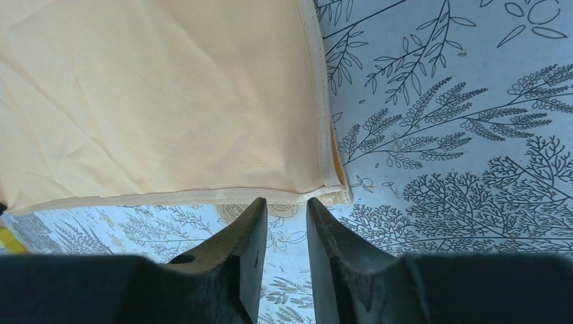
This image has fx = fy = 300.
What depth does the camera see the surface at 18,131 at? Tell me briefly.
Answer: Estimated at 318 mm.
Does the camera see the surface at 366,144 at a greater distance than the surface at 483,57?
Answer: yes
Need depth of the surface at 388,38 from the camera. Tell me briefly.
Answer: Close to 123 mm.
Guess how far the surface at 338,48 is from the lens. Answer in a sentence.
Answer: The camera is 134 mm from the surface at 338,48.
